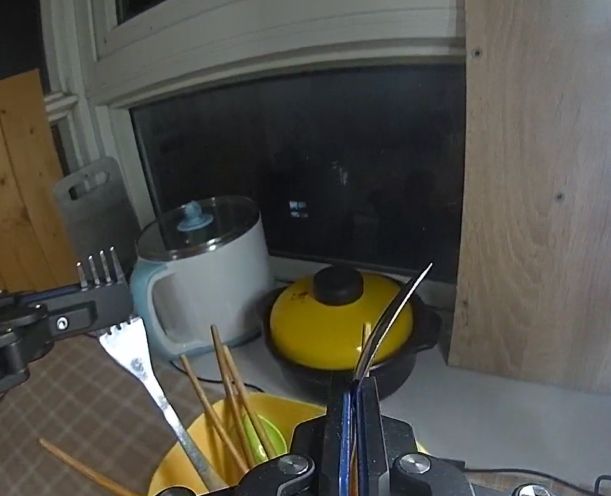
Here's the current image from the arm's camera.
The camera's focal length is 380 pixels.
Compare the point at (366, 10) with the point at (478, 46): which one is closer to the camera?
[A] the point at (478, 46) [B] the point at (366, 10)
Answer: A
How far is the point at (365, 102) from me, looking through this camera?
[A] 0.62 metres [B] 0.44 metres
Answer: B
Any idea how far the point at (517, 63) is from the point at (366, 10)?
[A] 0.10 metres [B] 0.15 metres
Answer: B
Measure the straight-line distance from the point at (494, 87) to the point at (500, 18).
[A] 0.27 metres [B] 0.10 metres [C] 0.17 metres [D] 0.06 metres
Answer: D
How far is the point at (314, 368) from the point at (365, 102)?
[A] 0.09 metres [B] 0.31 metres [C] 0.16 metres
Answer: B
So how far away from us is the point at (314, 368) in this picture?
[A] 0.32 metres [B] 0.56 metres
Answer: A
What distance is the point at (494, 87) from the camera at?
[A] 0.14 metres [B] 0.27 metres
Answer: B
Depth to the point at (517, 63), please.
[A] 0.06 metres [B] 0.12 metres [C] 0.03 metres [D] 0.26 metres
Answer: D
